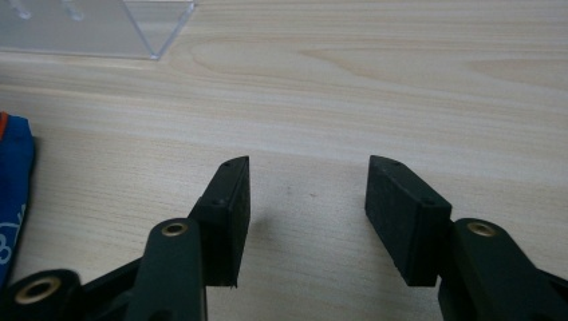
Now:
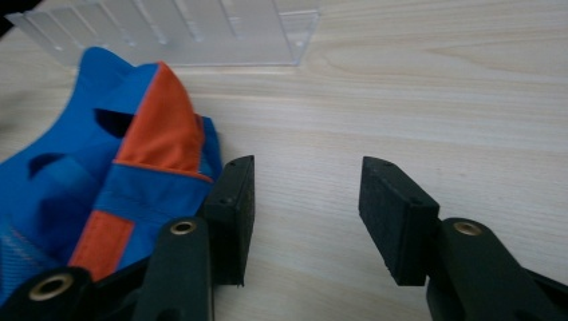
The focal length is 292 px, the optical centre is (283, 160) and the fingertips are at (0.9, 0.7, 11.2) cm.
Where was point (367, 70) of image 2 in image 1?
[233, 69]
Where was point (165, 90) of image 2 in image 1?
out of view
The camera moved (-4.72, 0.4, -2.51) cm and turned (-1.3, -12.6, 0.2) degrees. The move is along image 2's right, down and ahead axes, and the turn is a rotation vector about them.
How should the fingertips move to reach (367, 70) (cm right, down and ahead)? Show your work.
Same point in image 1: (233, 69)
Lens distortion: small
With the camera's turn undone = (233, 69) rotated by (1.3, 12.6, -0.2) degrees = (297, 63)
Shift in x = 297 - 367 = -70 px
Pixels from centre = 297 - 283 = 14 px
Depth = (focal length * move right - pixels from centre * move ahead) / shift = (292 * (-4.72) - 14 * (-2.51)) / (-70) = (-1378.24 - (-35.14)) / (-70) = -1343.1 / (-70) = 19.2 cm
Right of the camera = (x - centre x) * depth / focal length = (367 - 283) * 19.2 / 292 = 5.5 cm
Down from the camera = (y - centre y) * depth / focal length = (70 - 160) * 19.2 / 292 = -5.9 cm
Offset = (right, down, depth) - fingertips = (5.5, -5.9, 19.2) - (0.9, 0.7, 11.2) = (4.6, -6.6, 8.0) cm
If I closed now, would that point be between the fingertips? no
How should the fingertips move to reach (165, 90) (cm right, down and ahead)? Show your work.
Same point in image 1: out of view, so can't triangulate
Estimated depth ≈ 14.2 cm
Right of the camera = (x - centre x) * depth / focal length = (165 - 283) * 14.2 / 292 = -5.7 cm
Down from the camera = (y - centre y) * depth / focal length = (90 - 160) * 14.2 / 292 = -3.4 cm
Offset = (right, down, depth) - fingertips = (-5.7, -3.4, 14.2) - (0.9, 0.7, 11.2) = (-6.6, -4.1, 3.0) cm
If I closed now, would that point be between the fingertips? no
